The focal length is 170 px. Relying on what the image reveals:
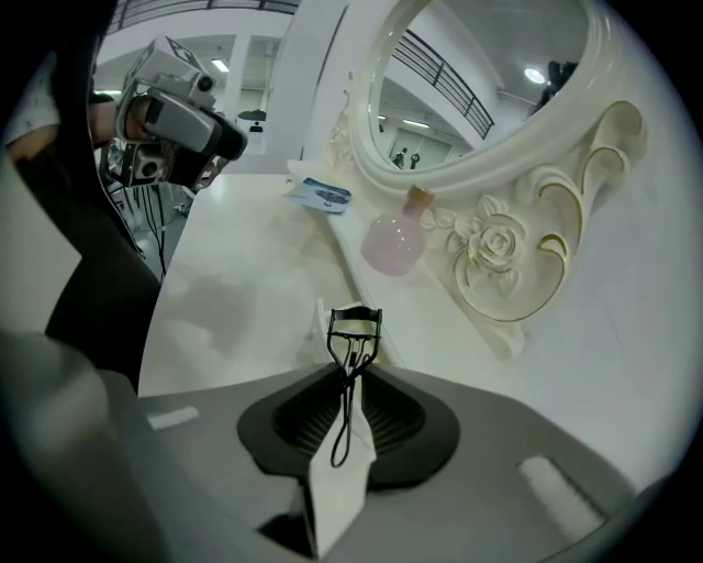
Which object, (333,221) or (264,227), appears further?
(264,227)

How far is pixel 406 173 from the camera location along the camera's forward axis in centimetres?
23.7

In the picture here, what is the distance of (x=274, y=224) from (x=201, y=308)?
24.2cm

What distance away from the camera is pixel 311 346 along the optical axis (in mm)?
209

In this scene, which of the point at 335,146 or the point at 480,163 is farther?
the point at 335,146

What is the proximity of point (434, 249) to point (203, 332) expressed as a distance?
13.65 inches

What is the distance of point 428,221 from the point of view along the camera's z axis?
0.779 feet

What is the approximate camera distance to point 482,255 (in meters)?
0.16

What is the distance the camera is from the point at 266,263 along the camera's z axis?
276 mm

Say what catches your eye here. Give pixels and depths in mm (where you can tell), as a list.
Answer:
- black eyelash curler (353, 367)
- pink round bottle (392, 245): 188 mm

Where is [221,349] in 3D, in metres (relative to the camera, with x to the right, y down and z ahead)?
(-0.165, 0.084, 0.167)

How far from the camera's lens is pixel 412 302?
19.0cm

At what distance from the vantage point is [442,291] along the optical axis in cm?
22.0

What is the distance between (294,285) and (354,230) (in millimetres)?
131

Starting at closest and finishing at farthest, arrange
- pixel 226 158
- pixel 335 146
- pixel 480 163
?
1. pixel 226 158
2. pixel 480 163
3. pixel 335 146

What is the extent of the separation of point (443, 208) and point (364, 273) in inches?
5.95

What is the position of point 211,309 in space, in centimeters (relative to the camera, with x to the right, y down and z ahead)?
(-20.1, 3.9, 19.1)

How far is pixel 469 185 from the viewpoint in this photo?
16.2cm
